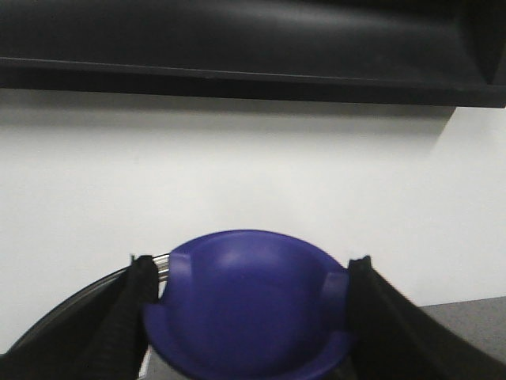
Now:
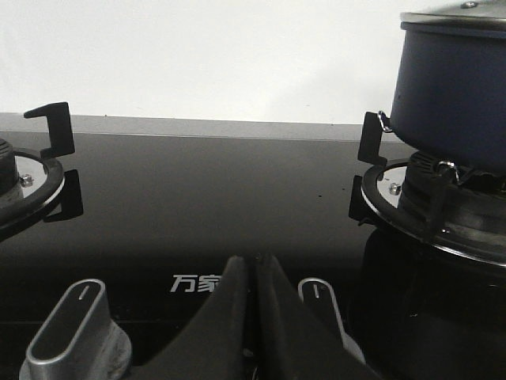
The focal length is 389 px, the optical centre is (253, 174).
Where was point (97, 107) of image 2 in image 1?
out of view
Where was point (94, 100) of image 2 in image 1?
out of view
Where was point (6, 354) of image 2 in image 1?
out of view
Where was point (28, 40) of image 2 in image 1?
out of view
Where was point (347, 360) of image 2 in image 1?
on the gripper
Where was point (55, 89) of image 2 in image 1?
out of view
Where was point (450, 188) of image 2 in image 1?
out of view
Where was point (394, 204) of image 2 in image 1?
out of view
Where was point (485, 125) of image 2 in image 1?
out of view
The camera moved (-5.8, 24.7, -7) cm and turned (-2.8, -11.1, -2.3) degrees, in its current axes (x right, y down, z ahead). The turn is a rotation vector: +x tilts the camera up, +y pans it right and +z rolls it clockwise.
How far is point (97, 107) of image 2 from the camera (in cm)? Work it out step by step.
In image 1: out of view, so can't triangulate
Depth by eye ≈ 55.1 cm
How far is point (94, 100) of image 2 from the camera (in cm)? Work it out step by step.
In image 1: out of view, so can't triangulate
Depth by eye ≈ 54.7 cm
